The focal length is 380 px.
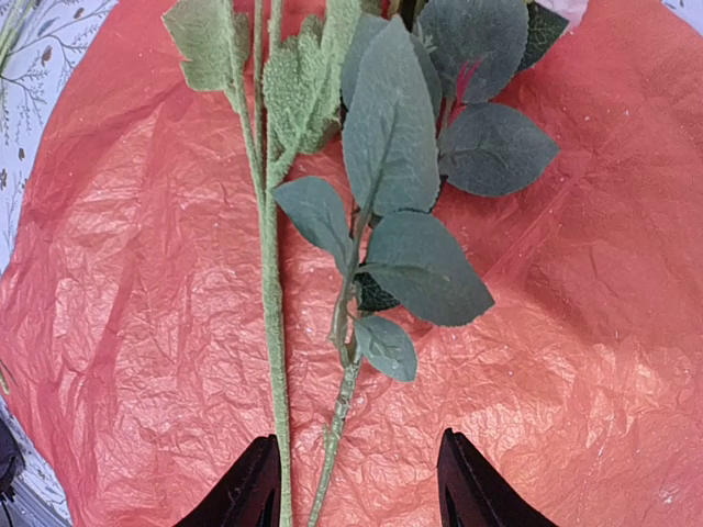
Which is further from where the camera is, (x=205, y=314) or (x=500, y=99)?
(x=205, y=314)

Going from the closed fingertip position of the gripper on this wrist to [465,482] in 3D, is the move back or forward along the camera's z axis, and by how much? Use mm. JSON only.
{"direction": "back", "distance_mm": 21}

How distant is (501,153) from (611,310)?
7.1 cm

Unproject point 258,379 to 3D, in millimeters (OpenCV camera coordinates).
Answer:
(-44, 54, 163)

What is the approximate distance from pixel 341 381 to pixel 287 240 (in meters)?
0.063

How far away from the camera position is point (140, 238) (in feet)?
0.548

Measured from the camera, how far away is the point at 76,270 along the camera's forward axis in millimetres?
182

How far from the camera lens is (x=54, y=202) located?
0.595 ft

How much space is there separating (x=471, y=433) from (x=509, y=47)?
14.2cm

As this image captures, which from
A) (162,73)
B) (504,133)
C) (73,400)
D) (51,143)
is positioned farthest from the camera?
(73,400)

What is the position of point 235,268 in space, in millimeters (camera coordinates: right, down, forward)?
(-51, 3, 156)

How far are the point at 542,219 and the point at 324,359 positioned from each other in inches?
4.07

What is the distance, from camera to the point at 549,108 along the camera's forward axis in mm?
118

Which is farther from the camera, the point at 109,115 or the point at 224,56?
the point at 109,115

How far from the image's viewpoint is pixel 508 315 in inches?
5.15

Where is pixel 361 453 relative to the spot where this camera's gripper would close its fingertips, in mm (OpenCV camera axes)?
(2, 35, 62)

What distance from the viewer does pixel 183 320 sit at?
0.550 ft

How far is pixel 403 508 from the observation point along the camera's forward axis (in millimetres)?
156

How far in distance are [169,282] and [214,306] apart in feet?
0.093

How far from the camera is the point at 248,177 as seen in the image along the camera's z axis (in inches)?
5.83

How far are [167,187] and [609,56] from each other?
0.199 metres

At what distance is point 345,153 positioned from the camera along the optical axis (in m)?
0.097

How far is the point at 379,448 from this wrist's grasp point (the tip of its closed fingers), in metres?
0.068

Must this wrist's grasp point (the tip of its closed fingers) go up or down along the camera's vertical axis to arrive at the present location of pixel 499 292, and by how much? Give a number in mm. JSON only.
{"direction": "up", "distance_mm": 41}

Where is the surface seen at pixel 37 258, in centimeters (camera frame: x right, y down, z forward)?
(-21.7, -0.2, 19.4)

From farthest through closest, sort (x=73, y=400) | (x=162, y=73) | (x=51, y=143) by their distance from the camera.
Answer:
(x=73, y=400) → (x=51, y=143) → (x=162, y=73)

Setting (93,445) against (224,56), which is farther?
(93,445)
